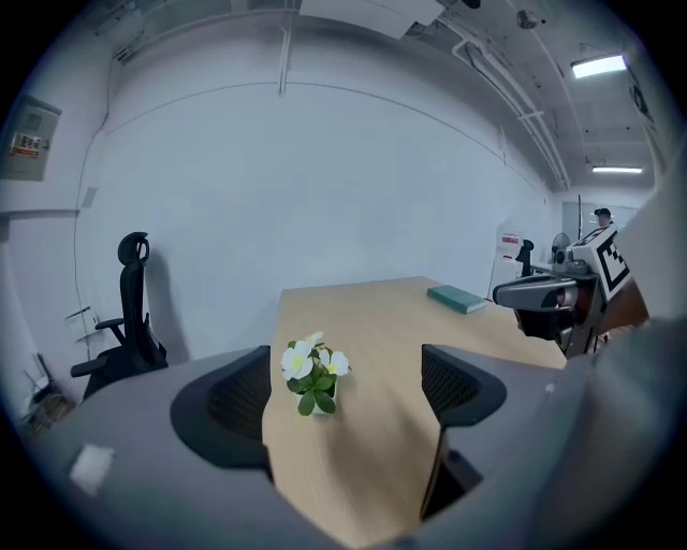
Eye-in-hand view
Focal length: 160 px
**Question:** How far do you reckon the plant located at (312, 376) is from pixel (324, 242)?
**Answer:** About 82 centimeters.

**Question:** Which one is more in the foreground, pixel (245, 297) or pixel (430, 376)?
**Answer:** Pixel (430, 376).

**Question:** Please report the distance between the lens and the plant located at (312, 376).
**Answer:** About 20 centimeters.

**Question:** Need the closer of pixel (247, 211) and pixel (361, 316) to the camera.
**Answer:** Pixel (361, 316).

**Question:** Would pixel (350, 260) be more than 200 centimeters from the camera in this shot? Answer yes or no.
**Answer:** No.

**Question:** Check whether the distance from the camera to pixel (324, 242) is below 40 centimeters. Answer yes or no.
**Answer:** No.

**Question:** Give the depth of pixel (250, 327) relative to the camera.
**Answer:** About 93 centimeters.

